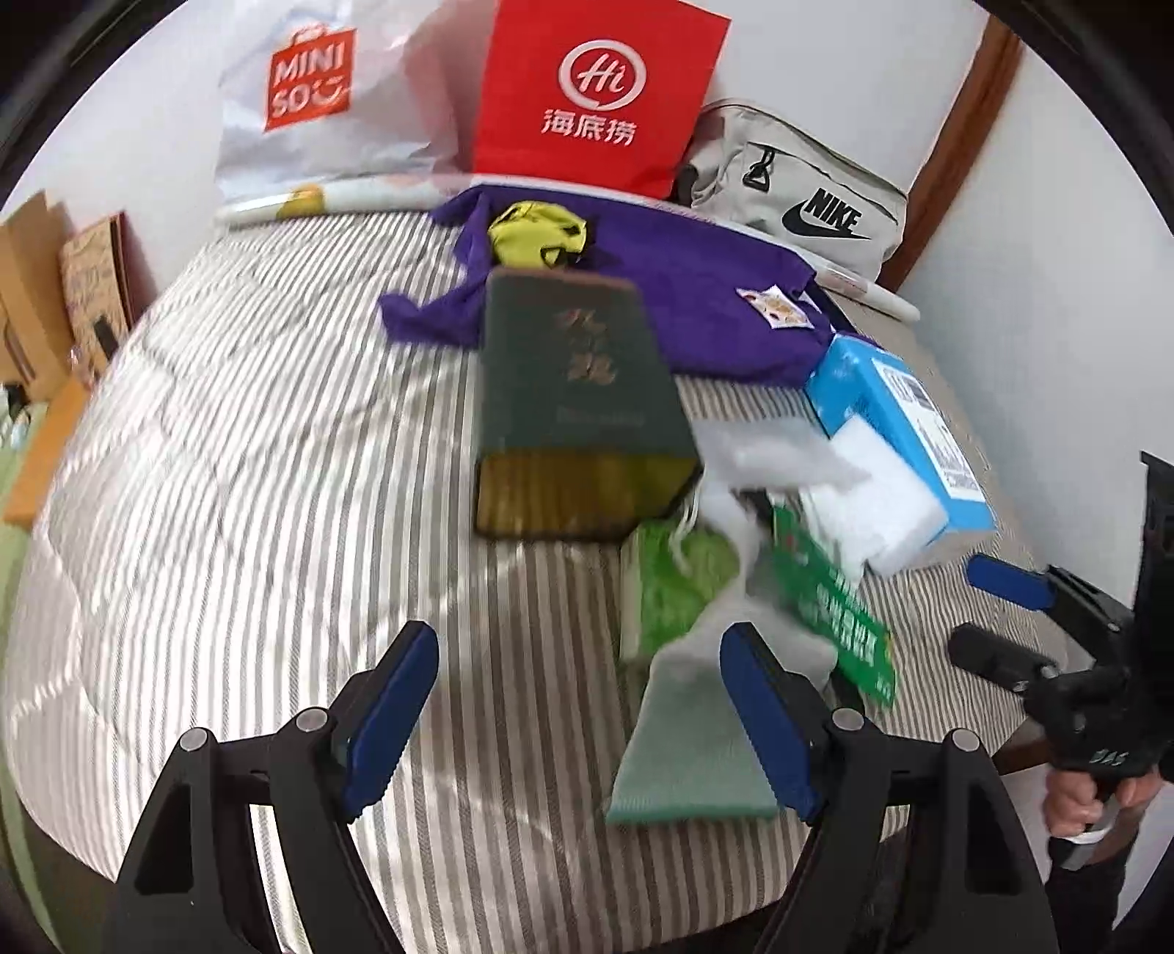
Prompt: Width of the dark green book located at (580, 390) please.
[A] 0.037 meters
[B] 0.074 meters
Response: [B] 0.074 meters

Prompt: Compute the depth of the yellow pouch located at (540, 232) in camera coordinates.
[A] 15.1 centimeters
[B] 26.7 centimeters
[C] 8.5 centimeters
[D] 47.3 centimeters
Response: [B] 26.7 centimeters

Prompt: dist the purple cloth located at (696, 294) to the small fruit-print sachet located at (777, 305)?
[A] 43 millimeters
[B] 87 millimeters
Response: [B] 87 millimeters

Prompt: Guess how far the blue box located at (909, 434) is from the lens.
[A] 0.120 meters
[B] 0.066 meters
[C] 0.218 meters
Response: [C] 0.218 meters

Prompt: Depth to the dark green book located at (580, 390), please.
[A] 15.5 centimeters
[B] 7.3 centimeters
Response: [A] 15.5 centimeters

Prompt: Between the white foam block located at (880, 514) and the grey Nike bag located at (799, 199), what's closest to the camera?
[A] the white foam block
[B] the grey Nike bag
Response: [A] the white foam block

